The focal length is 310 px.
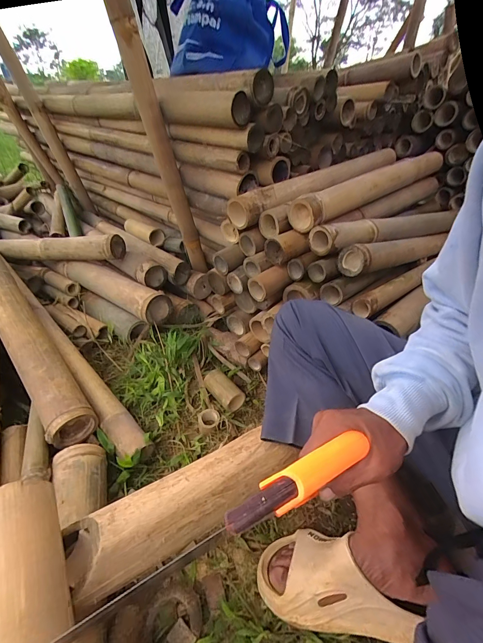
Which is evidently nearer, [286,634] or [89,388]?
[286,634]

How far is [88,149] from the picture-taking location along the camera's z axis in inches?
50.15

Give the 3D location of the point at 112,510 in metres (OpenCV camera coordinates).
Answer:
(-0.163, 0.240, 0.396)

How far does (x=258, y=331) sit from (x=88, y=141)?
3.549 feet

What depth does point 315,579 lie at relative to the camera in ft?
1.32

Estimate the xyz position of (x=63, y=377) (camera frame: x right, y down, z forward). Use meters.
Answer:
(-0.363, 0.114, 0.638)

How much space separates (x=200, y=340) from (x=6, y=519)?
0.55 m

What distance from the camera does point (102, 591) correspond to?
1.166 feet

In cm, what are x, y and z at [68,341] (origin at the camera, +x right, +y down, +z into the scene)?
(-44.4, 5.1, 80.2)

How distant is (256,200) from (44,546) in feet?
2.09

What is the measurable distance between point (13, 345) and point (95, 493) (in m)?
0.38

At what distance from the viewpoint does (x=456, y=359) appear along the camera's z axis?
333 millimetres

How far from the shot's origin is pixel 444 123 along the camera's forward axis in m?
1.01

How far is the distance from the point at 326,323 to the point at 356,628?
0.40 metres

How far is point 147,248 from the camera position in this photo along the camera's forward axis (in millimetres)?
1068

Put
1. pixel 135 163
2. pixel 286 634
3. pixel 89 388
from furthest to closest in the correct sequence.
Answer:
pixel 135 163 → pixel 89 388 → pixel 286 634

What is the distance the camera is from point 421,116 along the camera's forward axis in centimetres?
104.7

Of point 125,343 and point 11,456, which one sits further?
point 125,343

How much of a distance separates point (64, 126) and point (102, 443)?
1.26m

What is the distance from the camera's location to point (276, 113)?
0.69 m

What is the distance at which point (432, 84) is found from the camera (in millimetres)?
1090

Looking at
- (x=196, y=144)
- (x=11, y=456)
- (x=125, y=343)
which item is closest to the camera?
(x=11, y=456)

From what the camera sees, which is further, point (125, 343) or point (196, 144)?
point (125, 343)
